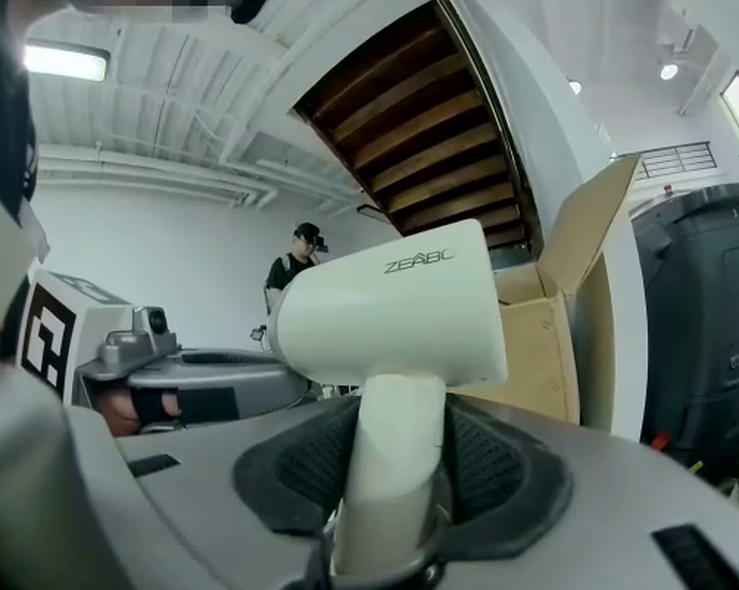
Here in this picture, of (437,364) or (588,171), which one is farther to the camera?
(588,171)

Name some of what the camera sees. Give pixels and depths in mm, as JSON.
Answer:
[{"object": "open cardboard box", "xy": [541, 342], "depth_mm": 302}, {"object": "cream hair dryer", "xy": [395, 318], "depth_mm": 82}]

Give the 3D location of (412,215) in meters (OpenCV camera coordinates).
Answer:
(0.464, -0.881, 2.317)

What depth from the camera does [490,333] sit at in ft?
0.23

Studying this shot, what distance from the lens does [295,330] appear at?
4.41 inches

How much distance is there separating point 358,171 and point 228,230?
162.0 cm

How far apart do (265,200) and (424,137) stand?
1.91m

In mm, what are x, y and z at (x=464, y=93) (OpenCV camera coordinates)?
(631, -1469, 1153)

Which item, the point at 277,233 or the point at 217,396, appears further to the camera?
the point at 277,233

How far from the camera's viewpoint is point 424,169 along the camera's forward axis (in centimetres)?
174.2

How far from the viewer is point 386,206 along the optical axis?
2229 mm

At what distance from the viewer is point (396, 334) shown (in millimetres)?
83

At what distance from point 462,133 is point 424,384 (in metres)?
2.00

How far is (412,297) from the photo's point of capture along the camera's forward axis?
8.0cm

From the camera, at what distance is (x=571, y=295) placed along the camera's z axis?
25.9cm

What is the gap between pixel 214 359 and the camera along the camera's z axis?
0.16m

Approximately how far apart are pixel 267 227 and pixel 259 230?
0.12 metres

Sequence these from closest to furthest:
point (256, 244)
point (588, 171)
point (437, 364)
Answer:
point (437, 364)
point (588, 171)
point (256, 244)
